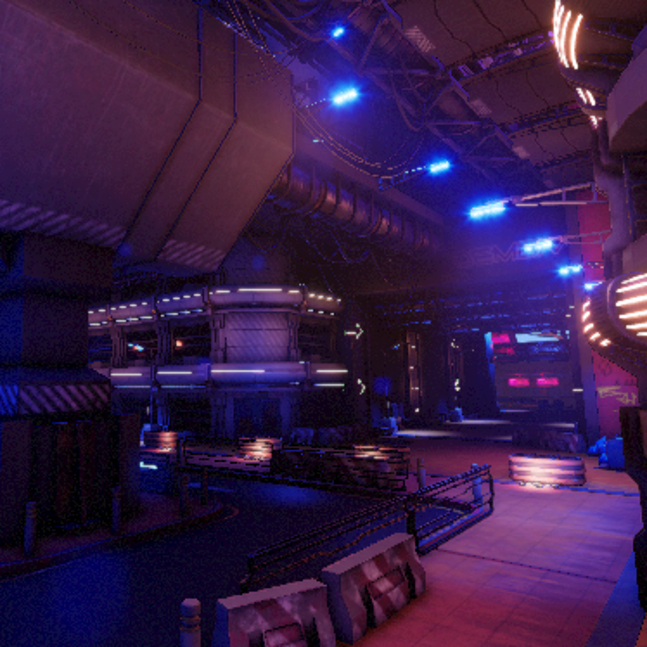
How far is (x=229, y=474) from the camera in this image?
859 inches

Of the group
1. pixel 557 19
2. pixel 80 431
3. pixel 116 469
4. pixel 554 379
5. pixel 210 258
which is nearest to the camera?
pixel 557 19

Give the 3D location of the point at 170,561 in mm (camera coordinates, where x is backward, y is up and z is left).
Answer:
(-11442, -5009, 3297)

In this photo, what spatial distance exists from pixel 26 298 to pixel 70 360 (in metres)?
2.06

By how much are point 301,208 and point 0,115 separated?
1285 cm

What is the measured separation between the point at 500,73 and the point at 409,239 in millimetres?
13085

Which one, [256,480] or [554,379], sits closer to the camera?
[256,480]

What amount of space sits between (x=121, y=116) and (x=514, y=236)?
82.3 feet

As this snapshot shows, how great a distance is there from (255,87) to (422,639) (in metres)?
14.3

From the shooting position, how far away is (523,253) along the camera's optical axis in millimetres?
32356

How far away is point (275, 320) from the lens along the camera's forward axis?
33.5 meters

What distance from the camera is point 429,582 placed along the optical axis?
10.3 m

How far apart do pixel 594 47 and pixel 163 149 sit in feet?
32.0

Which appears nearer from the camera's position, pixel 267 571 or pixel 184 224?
pixel 267 571

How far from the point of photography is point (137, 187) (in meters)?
14.4

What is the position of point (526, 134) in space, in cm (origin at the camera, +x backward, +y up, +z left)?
(-2216, 717, -738)

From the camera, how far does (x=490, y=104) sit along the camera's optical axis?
63.9ft

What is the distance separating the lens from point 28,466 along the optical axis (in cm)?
1210

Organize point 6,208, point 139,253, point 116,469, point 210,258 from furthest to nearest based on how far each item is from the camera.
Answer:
1. point 210,258
2. point 139,253
3. point 116,469
4. point 6,208

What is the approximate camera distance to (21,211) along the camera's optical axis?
12.6 meters

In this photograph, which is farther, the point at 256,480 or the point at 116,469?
the point at 256,480

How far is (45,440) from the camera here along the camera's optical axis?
12.7 metres

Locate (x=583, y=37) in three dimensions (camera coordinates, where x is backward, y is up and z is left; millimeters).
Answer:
(-9136, 4411, -3877)
